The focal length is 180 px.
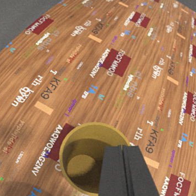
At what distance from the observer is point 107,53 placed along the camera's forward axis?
0.404 metres

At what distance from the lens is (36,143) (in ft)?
0.908

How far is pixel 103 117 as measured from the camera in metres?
0.327

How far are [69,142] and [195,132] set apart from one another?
0.949 feet

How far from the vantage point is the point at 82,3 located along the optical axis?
1.586ft

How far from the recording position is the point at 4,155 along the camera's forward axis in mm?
253

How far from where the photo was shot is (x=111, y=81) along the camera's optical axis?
1.209ft

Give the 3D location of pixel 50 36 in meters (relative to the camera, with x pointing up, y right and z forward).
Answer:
(0.138, -0.108, 0.391)

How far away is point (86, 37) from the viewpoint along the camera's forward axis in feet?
1.357

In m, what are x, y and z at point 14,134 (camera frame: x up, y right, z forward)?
(-0.058, -0.135, 0.274)

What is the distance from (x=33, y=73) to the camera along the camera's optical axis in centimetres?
33.6

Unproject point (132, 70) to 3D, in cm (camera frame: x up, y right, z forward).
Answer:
(6.2, 7.6, 39.8)

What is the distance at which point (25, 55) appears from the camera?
1.152 feet
